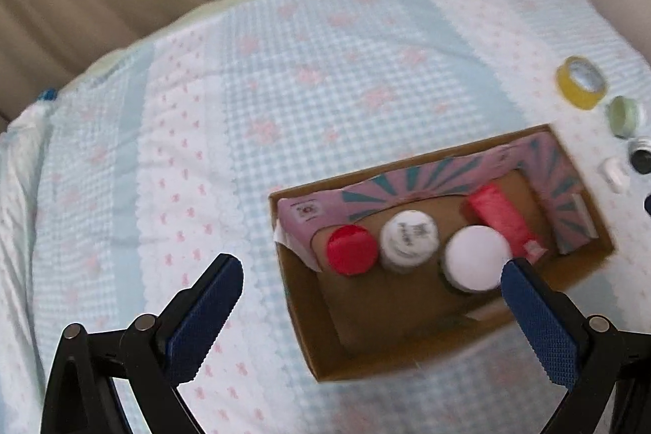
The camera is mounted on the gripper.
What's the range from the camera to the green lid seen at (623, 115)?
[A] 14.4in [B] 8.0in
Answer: A
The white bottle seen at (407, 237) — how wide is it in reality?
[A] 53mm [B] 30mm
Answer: A
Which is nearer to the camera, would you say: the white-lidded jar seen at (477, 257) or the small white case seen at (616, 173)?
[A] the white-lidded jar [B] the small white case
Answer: A
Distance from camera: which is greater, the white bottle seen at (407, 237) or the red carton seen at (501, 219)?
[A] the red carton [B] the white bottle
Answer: A
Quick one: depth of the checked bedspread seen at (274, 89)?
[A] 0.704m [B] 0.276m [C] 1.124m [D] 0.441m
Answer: D
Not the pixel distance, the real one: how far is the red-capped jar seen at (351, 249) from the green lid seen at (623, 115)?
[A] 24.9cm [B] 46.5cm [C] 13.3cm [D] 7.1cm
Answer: B
